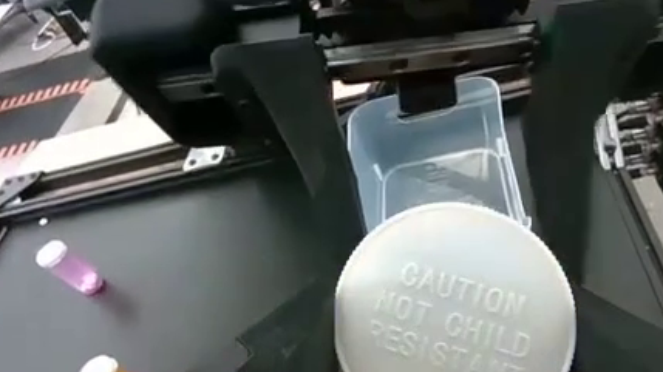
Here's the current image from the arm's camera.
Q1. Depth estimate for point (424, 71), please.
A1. 16.9 cm from the camera.

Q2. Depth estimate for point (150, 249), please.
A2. 57.5 cm from the camera.

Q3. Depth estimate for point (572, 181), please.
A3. 14.1 cm from the camera.

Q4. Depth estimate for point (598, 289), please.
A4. 34.9 cm from the camera.

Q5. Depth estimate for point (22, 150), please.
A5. 247.6 cm from the camera.

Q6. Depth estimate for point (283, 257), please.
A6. 49.7 cm from the camera.

